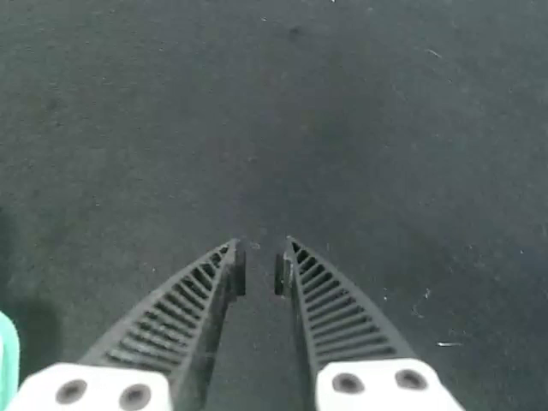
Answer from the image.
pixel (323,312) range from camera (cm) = 10.0
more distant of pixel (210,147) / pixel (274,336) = pixel (210,147)
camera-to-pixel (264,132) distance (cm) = 22.9
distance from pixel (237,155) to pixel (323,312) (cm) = 14.1
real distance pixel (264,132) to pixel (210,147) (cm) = 3.3
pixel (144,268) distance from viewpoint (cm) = 21.2
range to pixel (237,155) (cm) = 22.6
